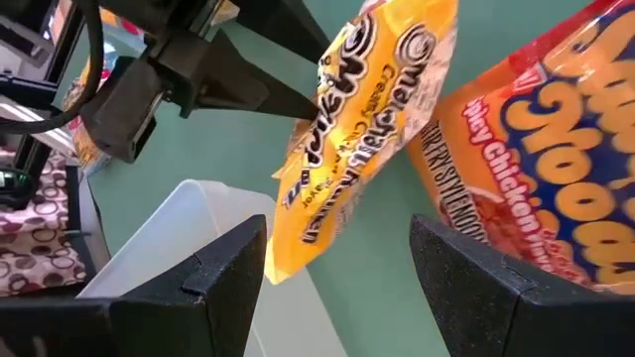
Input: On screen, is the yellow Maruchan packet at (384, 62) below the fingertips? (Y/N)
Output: N.
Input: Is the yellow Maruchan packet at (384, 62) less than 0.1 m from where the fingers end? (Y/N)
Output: Y.
